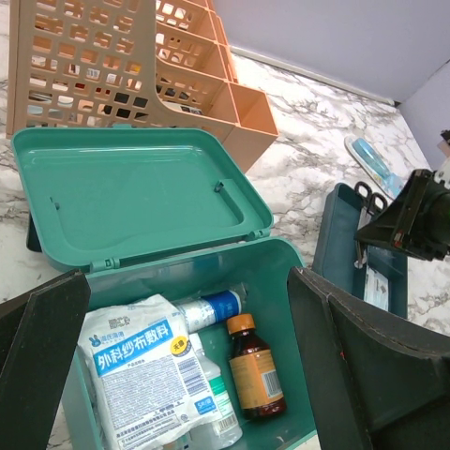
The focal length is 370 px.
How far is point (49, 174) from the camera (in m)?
0.320
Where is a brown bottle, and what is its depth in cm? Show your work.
Position in the image: (252, 366)
Endpoints: (239, 315), (266, 416)
Span in pixels = sqrt((266 - 239)**2 + (416 - 315)**2) = 105 px
Actual span ~ 9.8 cm
Depth = focal length * actual span / span in pixels = 370 * 9.8 / 105 = 34.5 cm
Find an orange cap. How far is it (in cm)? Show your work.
Position in the image: (240, 322)
Endpoints: (227, 326), (252, 320)
Span in pixels = sqrt((252 - 227)**2 + (326 - 320)**2) = 26 px
Actual span ~ 2.8 cm
Depth = focal length * actual span / span in pixels = 370 * 2.8 / 26 = 39.8 cm
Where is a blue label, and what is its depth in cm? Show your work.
Position in the image: (127, 351)
Endpoints: (95, 366), (170, 328)
Span in pixels = sqrt((170 - 95)**2 + (366 - 328)**2) = 84 px
Actual span ~ 6.8 cm
Depth = focal length * actual span / span in pixels = 370 * 6.8 / 84 = 30.0 cm
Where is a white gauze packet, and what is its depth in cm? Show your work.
Position in the image: (155, 396)
Endpoints: (94, 387), (197, 359)
Span in pixels = sqrt((197 - 94)**2 + (387 - 359)**2) = 107 px
Actual span ~ 8.4 cm
Depth = focal length * actual span / span in pixels = 370 * 8.4 / 107 = 29.0 cm
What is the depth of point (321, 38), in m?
0.761
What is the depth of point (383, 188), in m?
0.708
